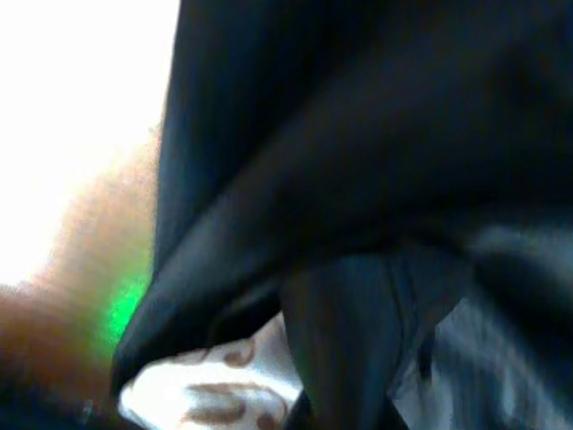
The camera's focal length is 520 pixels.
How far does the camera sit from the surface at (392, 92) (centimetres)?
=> 8.1 cm
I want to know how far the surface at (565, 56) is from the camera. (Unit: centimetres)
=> 7.7 cm
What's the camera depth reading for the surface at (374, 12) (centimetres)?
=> 7.2 cm
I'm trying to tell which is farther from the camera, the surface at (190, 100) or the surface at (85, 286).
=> the surface at (85, 286)
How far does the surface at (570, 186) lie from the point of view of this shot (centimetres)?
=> 9.3 cm
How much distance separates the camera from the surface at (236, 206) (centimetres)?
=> 9.5 cm
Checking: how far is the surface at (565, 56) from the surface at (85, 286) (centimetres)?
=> 10.3 cm
